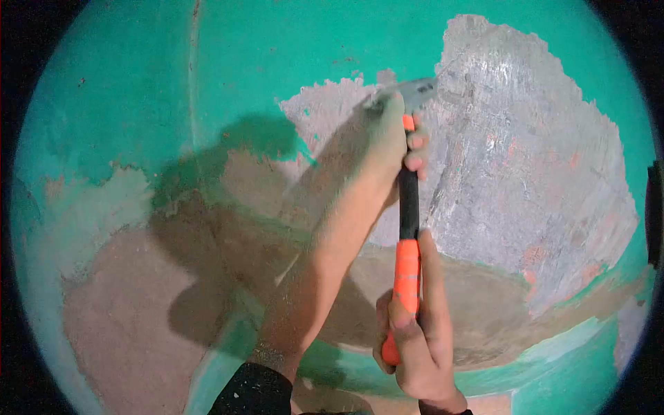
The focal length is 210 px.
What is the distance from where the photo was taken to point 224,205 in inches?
17.31

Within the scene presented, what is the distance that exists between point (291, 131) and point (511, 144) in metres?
0.35

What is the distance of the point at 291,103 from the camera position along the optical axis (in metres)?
0.29

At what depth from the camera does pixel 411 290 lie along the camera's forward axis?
16.5 centimetres

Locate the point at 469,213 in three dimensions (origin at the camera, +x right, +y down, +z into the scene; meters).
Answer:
(0.228, -0.003, 0.316)

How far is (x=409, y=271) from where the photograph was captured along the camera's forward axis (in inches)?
6.69

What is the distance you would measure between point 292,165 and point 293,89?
0.13 m

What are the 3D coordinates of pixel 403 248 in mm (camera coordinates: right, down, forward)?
(58, 28, 177)

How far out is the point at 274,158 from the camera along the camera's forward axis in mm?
347

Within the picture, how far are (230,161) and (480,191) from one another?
45.4 cm

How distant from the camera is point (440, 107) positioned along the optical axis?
0.24 meters

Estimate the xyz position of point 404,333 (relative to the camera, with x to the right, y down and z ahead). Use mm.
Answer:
(52, 91, 140)

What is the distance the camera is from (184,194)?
0.37 metres

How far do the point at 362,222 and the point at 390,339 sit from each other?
0.388 ft

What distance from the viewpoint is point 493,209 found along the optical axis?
299mm

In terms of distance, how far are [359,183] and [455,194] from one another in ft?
0.66

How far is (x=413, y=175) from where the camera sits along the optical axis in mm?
195

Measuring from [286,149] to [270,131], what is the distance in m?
0.04
